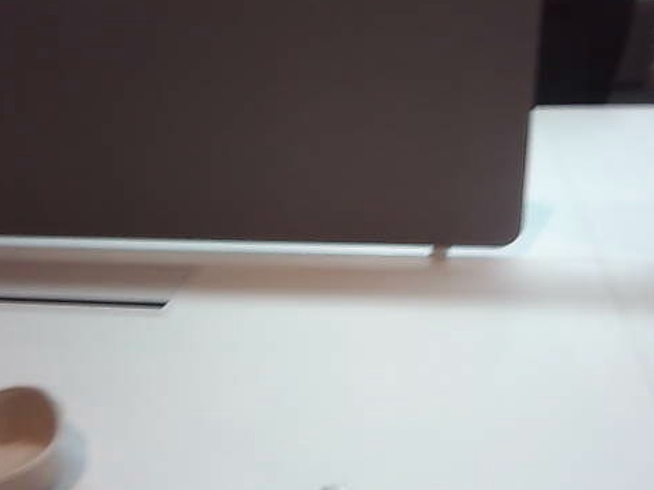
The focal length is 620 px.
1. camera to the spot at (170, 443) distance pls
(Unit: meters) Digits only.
0.545
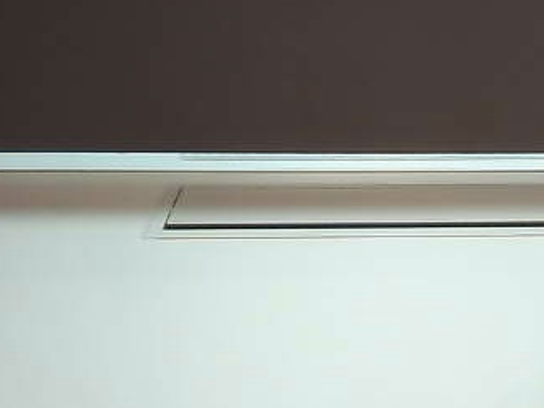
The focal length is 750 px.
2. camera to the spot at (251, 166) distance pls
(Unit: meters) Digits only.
0.749
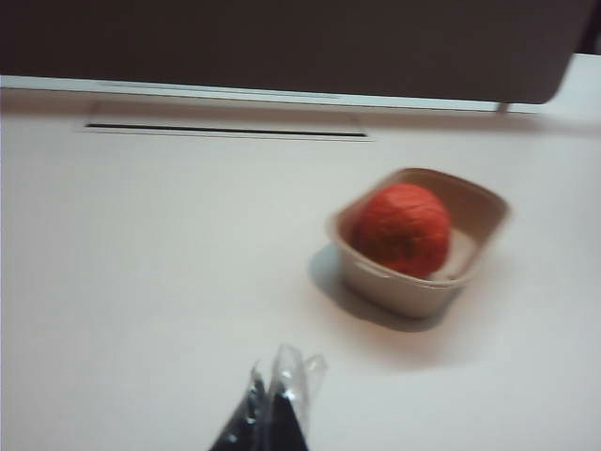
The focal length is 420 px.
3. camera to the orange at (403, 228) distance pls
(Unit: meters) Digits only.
0.312
